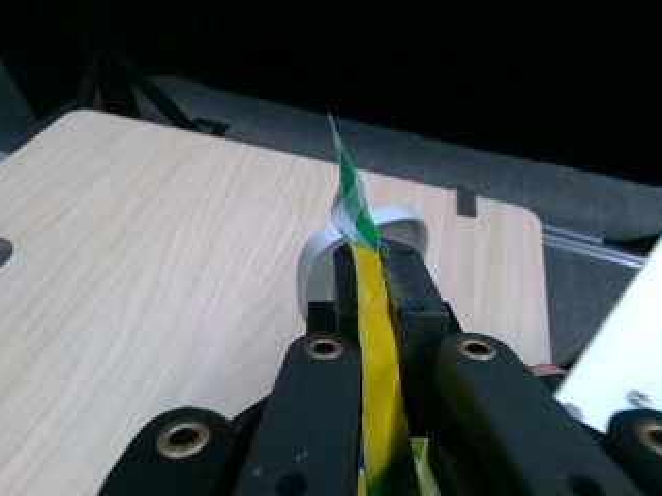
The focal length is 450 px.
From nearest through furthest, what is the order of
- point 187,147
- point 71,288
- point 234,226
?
1. point 71,288
2. point 234,226
3. point 187,147

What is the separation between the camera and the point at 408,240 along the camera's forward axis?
248mm

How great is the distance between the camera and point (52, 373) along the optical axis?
0.341m

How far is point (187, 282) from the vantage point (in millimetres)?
410

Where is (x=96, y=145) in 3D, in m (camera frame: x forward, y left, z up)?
(0.536, 0.280, 0.122)

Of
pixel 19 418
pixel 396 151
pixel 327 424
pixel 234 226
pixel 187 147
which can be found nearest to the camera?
pixel 327 424

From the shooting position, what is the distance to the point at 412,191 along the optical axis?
1.716 ft

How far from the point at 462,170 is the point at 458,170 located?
0.052 ft

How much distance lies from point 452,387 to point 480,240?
43.3 centimetres

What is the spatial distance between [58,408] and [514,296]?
0.393 metres

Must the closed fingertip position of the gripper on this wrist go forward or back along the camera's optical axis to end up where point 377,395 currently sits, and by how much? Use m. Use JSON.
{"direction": "back", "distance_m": 0.038}

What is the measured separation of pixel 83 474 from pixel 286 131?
1.465 meters

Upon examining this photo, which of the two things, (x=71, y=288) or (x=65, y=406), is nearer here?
(x=65, y=406)

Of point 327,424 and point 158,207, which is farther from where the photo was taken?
point 158,207

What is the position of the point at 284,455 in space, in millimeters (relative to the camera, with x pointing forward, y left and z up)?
(51, 5, -24)

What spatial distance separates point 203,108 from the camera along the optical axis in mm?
1704

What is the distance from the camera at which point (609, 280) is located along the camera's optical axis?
4.388 feet

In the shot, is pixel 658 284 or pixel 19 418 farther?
pixel 19 418

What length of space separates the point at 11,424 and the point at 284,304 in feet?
0.708

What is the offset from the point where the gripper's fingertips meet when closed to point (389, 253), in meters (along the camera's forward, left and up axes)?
(-0.007, -0.004, 0.006)

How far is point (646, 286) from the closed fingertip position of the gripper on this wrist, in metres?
0.087

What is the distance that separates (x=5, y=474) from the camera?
0.293m

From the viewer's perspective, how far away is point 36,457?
301mm

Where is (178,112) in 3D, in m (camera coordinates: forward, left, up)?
(1.591, 0.538, 0.480)

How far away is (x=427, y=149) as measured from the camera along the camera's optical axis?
5.576 feet

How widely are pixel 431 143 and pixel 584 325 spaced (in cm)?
85.4

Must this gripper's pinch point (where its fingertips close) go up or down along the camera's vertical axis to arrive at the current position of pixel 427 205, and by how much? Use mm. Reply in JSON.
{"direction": "up", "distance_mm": 55}
